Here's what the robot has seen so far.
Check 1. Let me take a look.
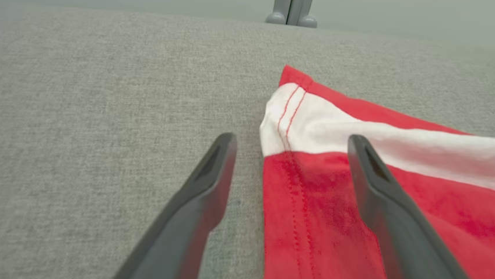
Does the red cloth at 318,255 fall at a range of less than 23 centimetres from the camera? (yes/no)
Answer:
Yes.
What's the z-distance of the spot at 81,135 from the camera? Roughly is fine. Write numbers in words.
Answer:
Fifteen centimetres.
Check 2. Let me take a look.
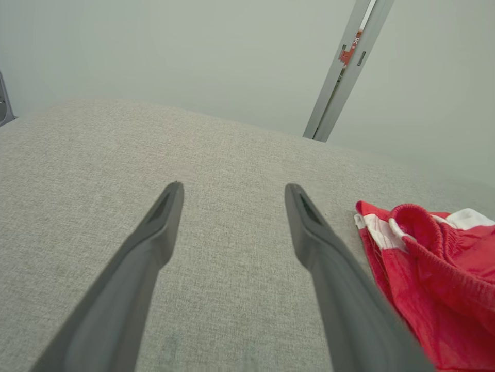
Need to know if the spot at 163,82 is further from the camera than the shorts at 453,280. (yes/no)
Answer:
Yes.
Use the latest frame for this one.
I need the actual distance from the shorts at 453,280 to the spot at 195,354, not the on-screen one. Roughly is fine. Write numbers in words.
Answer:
Eighteen centimetres.
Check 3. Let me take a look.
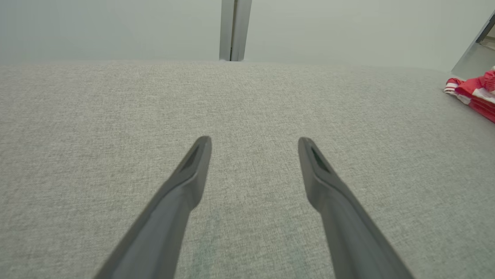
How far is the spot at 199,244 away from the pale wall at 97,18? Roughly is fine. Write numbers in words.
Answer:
Sixty centimetres.
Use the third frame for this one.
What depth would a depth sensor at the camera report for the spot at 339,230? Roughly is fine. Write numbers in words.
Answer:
Seven centimetres.
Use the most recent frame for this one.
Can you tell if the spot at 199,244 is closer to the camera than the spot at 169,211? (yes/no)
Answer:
No.
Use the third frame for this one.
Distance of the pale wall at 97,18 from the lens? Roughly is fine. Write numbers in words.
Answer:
Forty-nine centimetres.
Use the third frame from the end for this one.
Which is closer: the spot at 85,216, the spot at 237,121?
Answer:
The spot at 85,216.
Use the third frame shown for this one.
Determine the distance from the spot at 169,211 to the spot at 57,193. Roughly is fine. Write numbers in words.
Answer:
Twelve centimetres.
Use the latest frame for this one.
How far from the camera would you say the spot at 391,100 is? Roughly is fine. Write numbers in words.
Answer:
Twenty-nine centimetres.
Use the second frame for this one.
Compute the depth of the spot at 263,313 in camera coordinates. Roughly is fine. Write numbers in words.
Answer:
Eighteen centimetres.
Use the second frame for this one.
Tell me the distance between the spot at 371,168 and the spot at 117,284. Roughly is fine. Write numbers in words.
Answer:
Forty-one centimetres.
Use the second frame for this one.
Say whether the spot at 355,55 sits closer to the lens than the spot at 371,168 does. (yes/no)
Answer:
No.
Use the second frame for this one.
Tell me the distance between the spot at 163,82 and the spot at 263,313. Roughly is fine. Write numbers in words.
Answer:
Sixty-nine centimetres.
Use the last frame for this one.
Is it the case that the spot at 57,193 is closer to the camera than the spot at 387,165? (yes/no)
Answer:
Yes.
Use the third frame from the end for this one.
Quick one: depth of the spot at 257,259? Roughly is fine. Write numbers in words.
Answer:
Twelve centimetres.
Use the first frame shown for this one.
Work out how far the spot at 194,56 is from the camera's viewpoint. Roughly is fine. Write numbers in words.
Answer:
Twenty-one centimetres.
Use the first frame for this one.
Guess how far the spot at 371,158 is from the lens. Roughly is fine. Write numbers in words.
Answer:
Nine centimetres.
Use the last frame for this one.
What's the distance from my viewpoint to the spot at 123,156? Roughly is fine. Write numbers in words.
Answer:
Sixteen centimetres.
